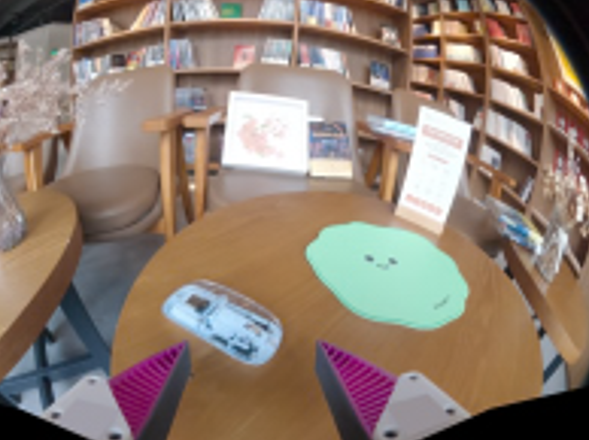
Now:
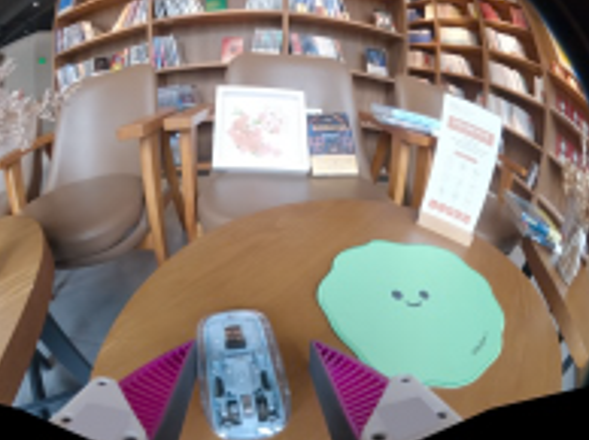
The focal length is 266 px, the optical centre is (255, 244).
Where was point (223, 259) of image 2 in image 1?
[233, 225]
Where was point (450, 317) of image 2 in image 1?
[415, 279]
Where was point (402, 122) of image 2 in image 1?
[391, 131]
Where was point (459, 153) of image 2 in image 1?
[432, 155]
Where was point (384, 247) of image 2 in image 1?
[363, 226]
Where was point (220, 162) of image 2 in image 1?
[228, 160]
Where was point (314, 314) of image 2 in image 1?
[302, 264]
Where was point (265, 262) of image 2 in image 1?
[266, 229]
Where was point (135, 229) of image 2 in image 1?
[149, 212]
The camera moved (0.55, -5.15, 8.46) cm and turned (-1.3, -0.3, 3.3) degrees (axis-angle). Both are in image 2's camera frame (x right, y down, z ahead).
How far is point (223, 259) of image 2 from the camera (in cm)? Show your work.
In image 1: (233, 225)
Lens distortion: small
Corrected for the turn = (233, 225) rotated by (1.3, 0.3, -3.3) degrees = (233, 220)
Shift in y = 220 - 259 = -39 px
Pixels from centre = 220 - 244 = -24 px
Depth = (focal length * move down - pixels from centre * move ahead) / shift = (266 * (-5.15) - (-24) * 8.46) / (-39) = (-1369.9 - (-203.04)) / (-39) = -1166.86 / (-39) = 29.9 cm
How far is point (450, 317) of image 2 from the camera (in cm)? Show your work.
In image 1: (415, 279)
Lens distortion: too large to triangulate
Depth ≈ 21.9 cm
